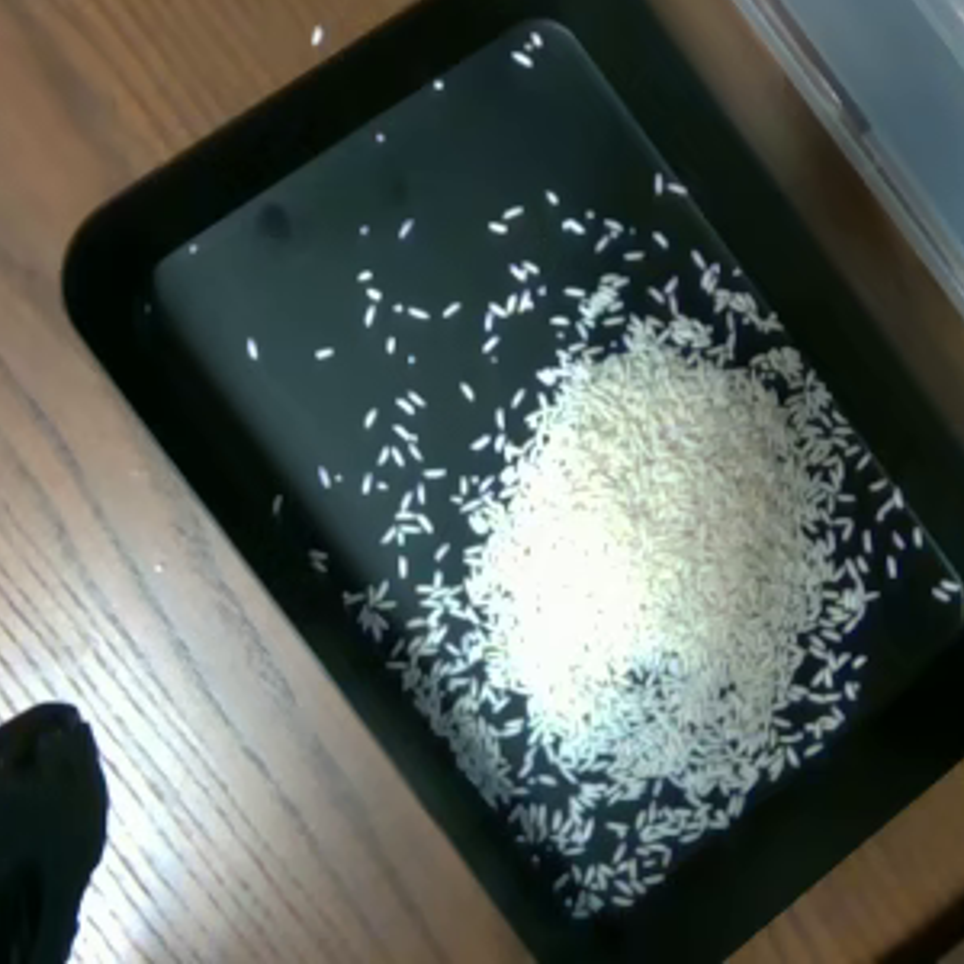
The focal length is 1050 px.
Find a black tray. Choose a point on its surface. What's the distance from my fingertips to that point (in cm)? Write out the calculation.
Where the fingertips would meet: pixel (522, 757), depth ≈ 9.5 cm
Black tray: pixel (236, 242), depth ≈ 32.2 cm
Ahead = object depth - fingertip depth = 32.2 - 9.5 = 22.7 cm
Right of the fingertips ≈ -9.1 cm
Down from the fingertips ≈ -7.8 cm
Total distance = sqrt(ahead^2 + right^2 + down^2) = sqrt(22.7^2 + (-9.1)^2 + (-7.8)^2) = 25.7 cm
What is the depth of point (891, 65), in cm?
31.8
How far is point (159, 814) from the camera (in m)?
0.309
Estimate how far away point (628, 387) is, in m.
0.335
